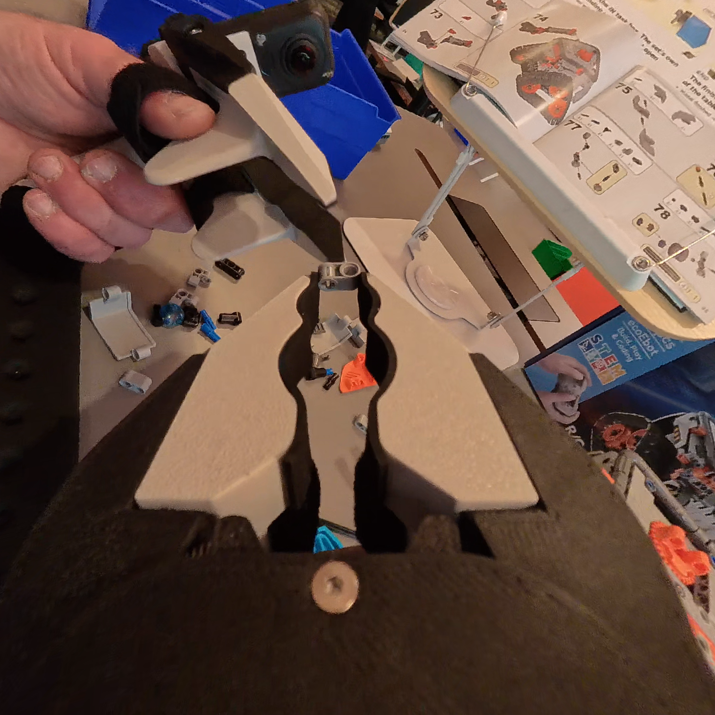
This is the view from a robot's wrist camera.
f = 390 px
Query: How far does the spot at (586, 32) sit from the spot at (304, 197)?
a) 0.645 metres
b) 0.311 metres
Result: b) 0.311 metres
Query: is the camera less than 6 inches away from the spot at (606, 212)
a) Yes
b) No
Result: b) No
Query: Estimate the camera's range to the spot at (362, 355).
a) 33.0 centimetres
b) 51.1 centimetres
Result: a) 33.0 centimetres
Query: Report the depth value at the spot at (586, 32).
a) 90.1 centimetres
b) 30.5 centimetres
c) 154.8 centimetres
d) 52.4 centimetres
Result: b) 30.5 centimetres
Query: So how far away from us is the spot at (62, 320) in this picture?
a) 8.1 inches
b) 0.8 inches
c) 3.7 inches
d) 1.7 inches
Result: a) 8.1 inches
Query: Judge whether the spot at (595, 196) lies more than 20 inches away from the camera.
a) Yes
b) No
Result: b) No
